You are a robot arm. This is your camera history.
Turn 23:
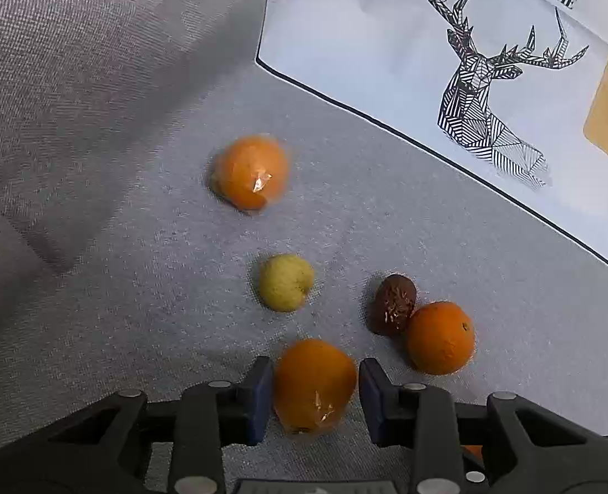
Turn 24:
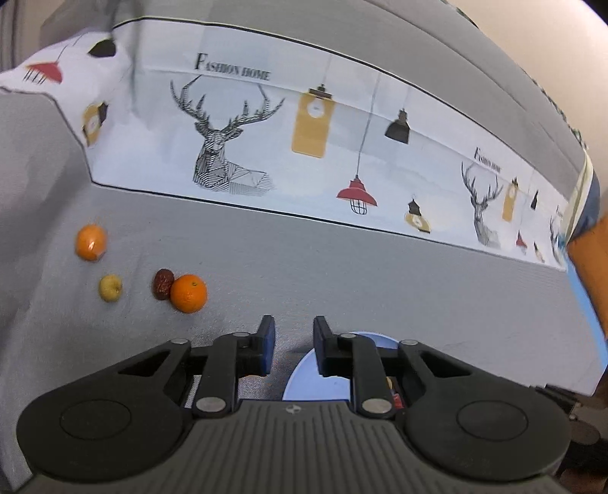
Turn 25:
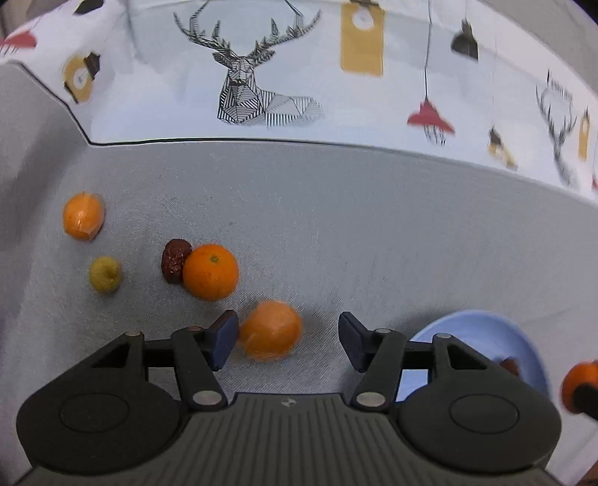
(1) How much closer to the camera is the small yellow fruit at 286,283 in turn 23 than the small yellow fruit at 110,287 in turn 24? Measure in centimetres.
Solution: 4.4 centimetres
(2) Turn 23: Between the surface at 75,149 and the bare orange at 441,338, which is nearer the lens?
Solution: the surface at 75,149
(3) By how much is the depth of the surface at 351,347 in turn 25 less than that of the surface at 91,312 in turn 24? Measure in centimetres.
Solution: 11.1 centimetres
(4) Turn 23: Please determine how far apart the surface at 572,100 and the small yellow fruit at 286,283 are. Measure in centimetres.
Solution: 34.9 centimetres
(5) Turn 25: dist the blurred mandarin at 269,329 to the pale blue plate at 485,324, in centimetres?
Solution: 16.8 centimetres
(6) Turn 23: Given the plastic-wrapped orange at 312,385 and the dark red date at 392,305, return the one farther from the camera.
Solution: the dark red date
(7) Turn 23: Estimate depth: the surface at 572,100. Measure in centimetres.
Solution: 32.8 centimetres
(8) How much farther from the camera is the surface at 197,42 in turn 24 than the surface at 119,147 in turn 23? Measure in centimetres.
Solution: 15.7 centimetres
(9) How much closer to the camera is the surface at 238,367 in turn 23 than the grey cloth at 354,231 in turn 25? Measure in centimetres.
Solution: 4.9 centimetres
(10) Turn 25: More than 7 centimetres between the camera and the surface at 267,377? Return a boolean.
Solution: true
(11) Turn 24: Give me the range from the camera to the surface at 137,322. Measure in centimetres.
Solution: 24.0 centimetres
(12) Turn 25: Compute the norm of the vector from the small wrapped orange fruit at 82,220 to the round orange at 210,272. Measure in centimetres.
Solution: 12.3 centimetres
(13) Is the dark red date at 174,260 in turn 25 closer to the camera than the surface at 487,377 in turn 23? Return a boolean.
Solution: true
